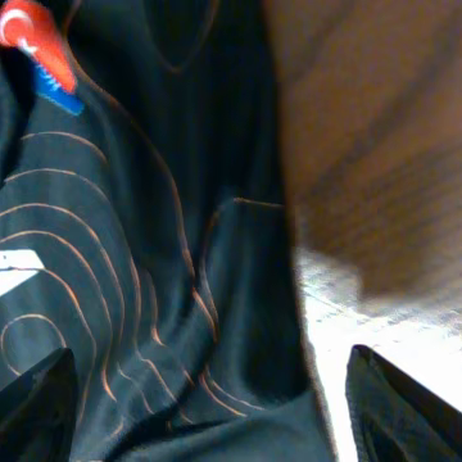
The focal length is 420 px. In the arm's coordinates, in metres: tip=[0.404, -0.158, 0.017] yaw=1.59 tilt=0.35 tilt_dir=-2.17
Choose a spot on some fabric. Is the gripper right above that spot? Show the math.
Fabric: pixel (26, 230)
Going straight down, the gripper lands at: (233, 334)
Offset right in the image ≈ -0.072 m
Offset up in the image ≈ 0.023 m
Image right, in the arm's axes = (cos(yaw), sin(yaw)) = (cos(1.59), sin(1.59)) = (-0.019, 1.000)
Image up, in the arm's axes = (-sin(yaw), cos(yaw)) = (-1.000, -0.019)
Move = offset right * image right + offset up * image up = -0.072 * (-0.019, 1.000) + 0.023 * (-1.000, -0.019) = (-0.022, -0.072) m
New position = tip + move = (0.404, -0.158) + (-0.022, -0.072) = (0.382, -0.230) m
Distance to move = sqrt((-0.022)^2 + (-0.072)^2) = 0.075 m
Lined up (within 0.02 m)? 0.075 >= 0.02, so no
